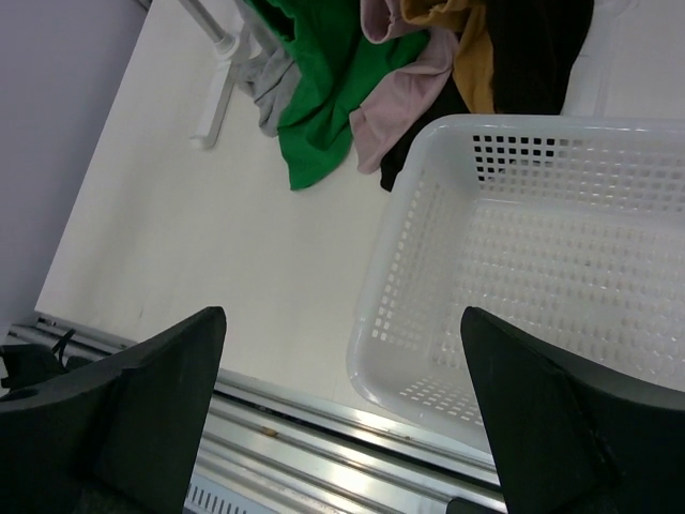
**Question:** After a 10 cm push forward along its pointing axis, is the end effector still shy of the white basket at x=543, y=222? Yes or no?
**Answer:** yes

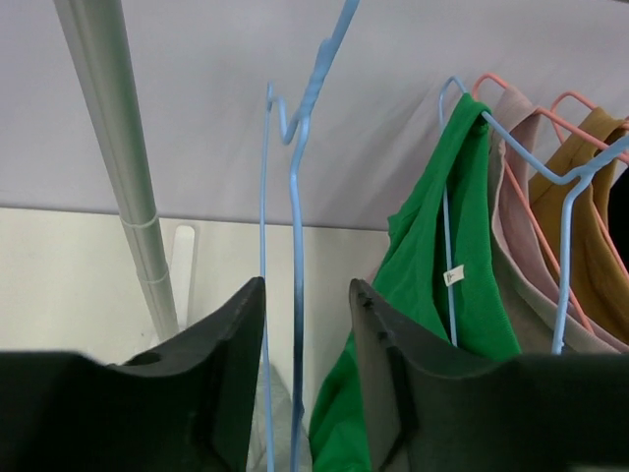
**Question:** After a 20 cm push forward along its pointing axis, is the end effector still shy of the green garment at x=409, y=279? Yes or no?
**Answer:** no

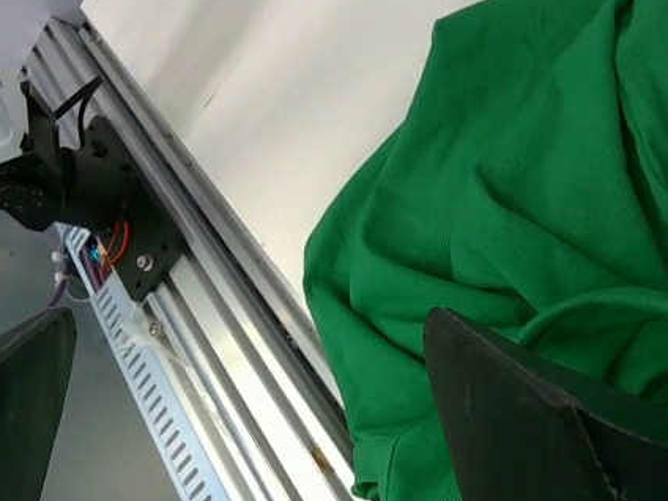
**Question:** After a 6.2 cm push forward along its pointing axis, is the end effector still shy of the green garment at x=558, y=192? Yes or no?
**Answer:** yes

